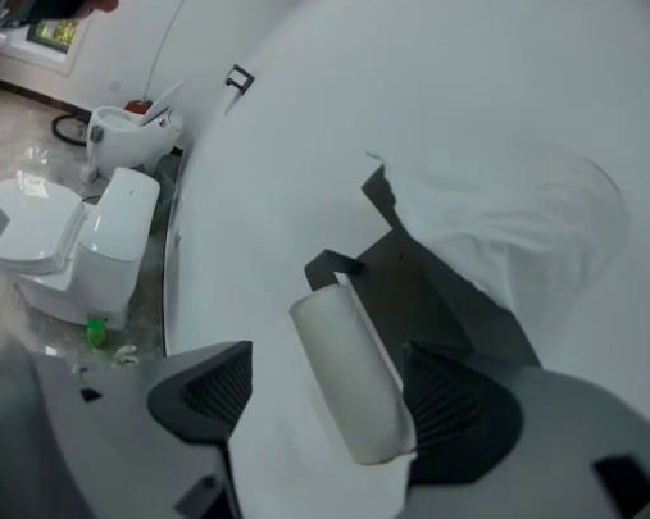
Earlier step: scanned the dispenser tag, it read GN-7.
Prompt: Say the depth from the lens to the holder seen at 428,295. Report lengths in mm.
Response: 152

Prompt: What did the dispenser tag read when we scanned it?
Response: It read GN-7

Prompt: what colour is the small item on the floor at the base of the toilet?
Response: Bright green

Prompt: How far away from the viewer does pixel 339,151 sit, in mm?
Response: 238

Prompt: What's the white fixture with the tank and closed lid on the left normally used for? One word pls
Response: Toileting

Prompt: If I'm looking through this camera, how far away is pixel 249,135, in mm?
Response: 458

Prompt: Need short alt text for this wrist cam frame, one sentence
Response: A gripper reaches toward a white paper roll on a dark wall-mounted holder in a bathroom.

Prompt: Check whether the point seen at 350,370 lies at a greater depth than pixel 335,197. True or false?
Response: False.

